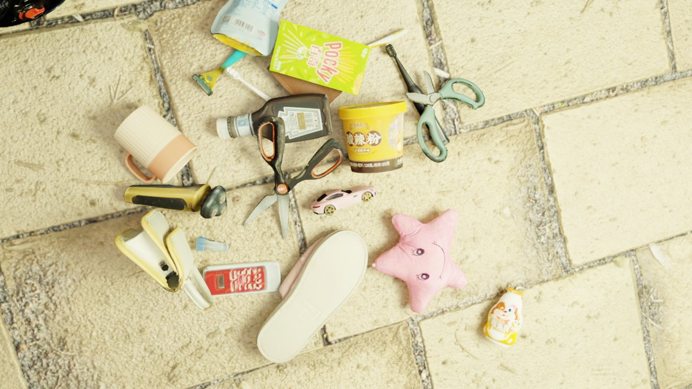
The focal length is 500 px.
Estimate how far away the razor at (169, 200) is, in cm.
84.1
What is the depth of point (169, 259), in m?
0.766
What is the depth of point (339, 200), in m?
0.875
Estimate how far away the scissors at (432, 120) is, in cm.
91.4
